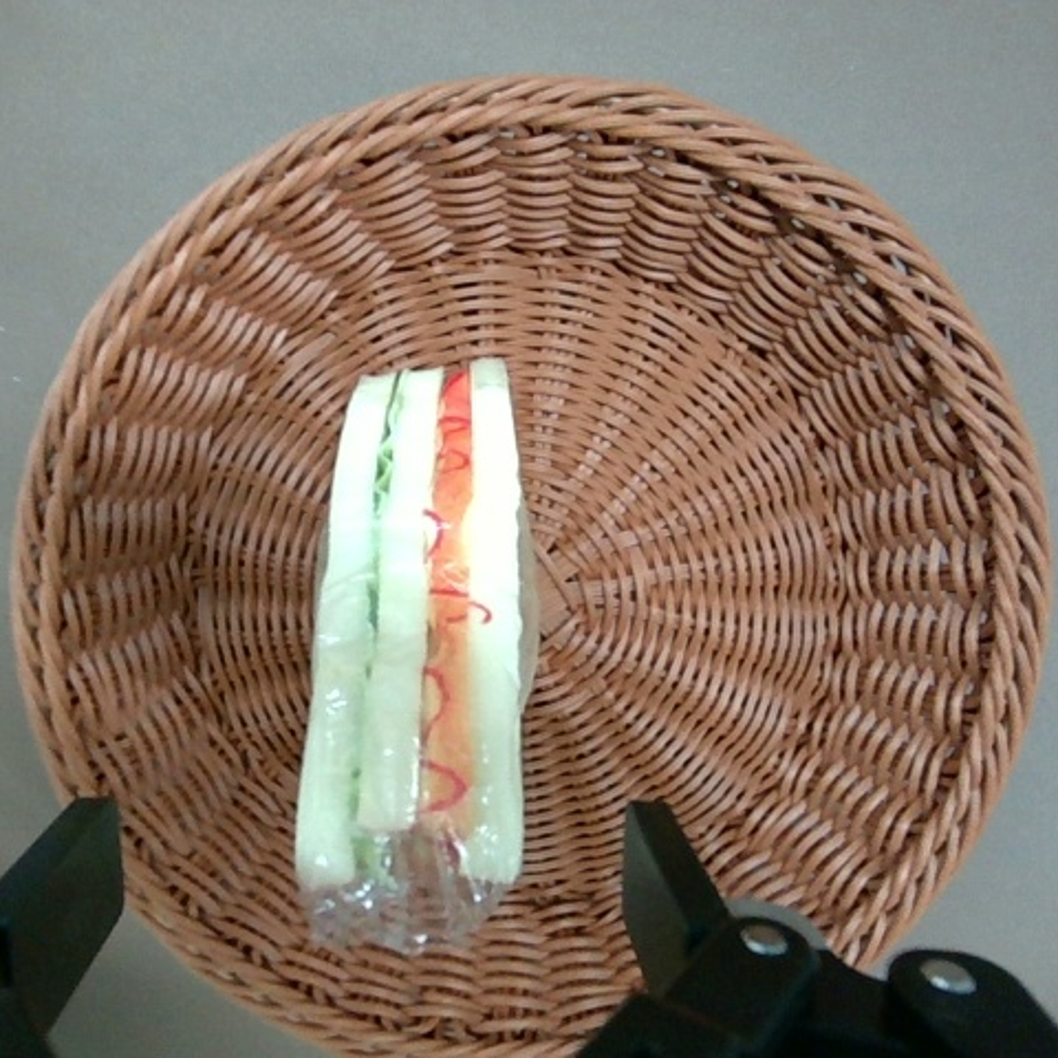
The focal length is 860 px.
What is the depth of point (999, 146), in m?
0.276
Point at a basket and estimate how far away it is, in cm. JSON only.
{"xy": [790, 552], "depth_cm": 27.7}
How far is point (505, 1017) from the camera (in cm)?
27.2
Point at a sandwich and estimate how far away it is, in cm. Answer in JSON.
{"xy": [411, 662], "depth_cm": 19.5}
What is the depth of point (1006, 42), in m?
0.272
